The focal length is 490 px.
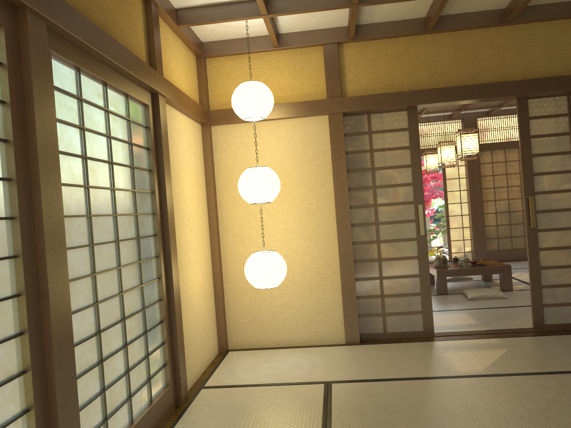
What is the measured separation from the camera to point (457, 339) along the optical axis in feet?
15.3

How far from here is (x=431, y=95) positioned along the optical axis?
4.63m

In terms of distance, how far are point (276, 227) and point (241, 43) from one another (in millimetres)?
1819

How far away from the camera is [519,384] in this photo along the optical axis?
341 centimetres

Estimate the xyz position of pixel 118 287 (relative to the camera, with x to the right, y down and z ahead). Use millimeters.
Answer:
(-945, 418, 2799)

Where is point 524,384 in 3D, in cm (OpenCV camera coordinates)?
(164, 118, 340)

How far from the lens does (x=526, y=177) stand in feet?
15.5

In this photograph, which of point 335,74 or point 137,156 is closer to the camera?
point 137,156

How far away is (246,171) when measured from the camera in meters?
4.10

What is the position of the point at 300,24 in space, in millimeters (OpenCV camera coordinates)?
(142, -1752, 4564)

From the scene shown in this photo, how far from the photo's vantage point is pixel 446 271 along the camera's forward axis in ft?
22.5

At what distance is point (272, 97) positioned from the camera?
4127 millimetres

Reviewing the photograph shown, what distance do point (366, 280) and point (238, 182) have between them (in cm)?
169

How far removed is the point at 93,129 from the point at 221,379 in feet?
7.56

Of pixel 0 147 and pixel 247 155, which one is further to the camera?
pixel 247 155

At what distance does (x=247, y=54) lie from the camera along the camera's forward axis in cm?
487

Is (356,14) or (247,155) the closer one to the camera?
(356,14)

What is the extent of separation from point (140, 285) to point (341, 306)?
90.0 inches

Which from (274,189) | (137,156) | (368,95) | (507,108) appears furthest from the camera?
(507,108)

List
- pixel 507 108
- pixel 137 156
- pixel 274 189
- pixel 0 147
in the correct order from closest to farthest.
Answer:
1. pixel 0 147
2. pixel 137 156
3. pixel 274 189
4. pixel 507 108

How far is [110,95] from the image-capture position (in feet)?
9.46

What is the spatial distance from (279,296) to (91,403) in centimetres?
261

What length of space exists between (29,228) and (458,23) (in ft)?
13.6
